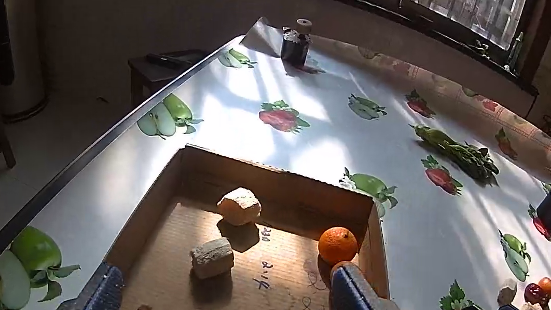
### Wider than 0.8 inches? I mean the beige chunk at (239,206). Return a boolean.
True

